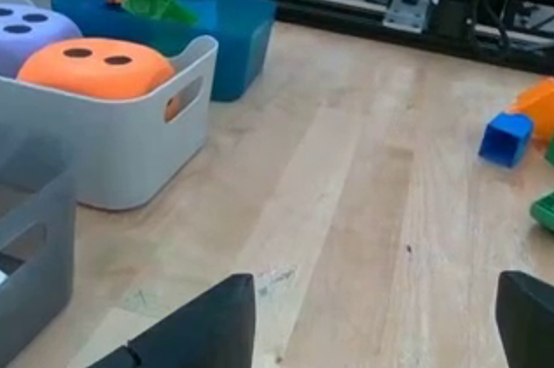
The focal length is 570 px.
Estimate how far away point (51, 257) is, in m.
0.274
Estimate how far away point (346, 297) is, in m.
0.338
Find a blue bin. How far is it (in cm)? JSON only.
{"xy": [233, 14], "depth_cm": 56.9}
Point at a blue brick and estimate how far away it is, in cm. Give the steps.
Location: (509, 133)
Edges: (498, 163), (514, 113)
Apparent span = sqrt((514 - 498)^2 + (163 - 113)^2) = 52 px
Physical span ≈ 4.7 cm
Distance = focal length * physical span / apparent span = 570 * 4.7 / 52 = 51.5 cm
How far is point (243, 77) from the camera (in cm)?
51.5
